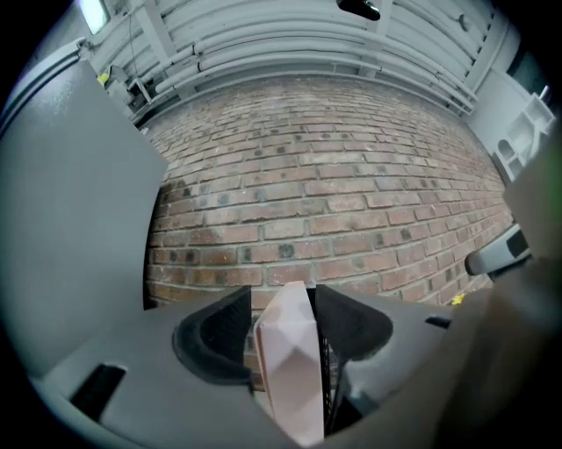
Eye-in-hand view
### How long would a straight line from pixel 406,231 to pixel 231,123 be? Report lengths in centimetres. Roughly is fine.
Straight-line distance, pixel 406,231 to pixel 231,123: 84 centimetres.

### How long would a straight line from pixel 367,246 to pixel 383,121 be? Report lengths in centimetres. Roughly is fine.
Straight-line distance, pixel 367,246 to pixel 383,121: 68 centimetres.

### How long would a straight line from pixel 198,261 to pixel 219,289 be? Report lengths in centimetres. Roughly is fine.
Straight-line distance, pixel 198,261 to pixel 219,289: 10 centimetres.

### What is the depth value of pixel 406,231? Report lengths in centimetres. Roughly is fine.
In this image, the depth of pixel 406,231 is roughly 32 centimetres.

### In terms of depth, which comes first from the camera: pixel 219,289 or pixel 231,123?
In this photo, of pixel 219,289 and pixel 231,123, the one closer to the camera is pixel 219,289.

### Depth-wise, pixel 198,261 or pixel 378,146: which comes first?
For pixel 198,261 versus pixel 378,146, closer to the camera is pixel 198,261.

